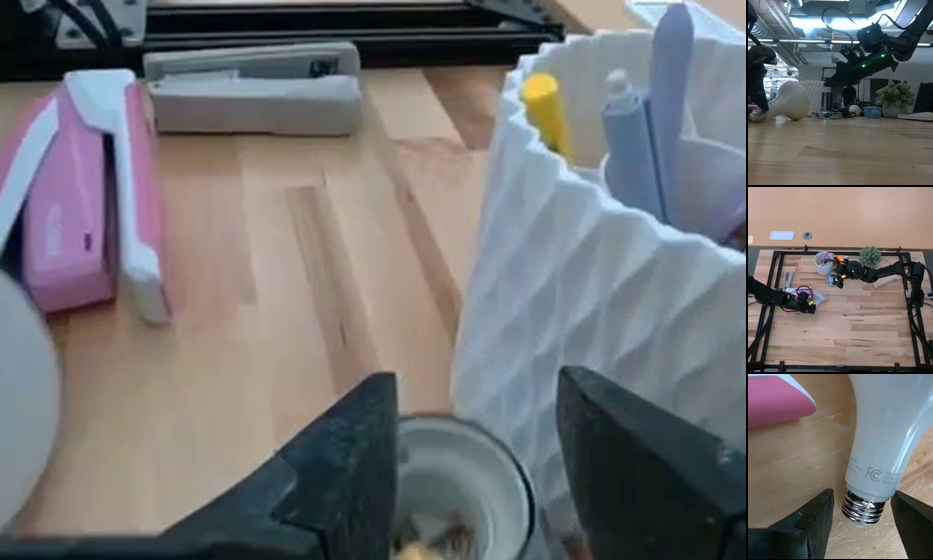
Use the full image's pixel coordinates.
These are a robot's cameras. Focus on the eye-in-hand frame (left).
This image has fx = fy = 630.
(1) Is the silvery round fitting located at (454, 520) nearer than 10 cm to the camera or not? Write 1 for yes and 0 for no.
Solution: 0
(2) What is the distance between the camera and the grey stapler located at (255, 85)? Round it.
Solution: 36 cm.
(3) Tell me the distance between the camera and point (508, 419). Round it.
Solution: 18 cm.
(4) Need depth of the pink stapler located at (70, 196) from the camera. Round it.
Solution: 27 cm.
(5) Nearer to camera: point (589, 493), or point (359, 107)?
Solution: Point (589, 493).
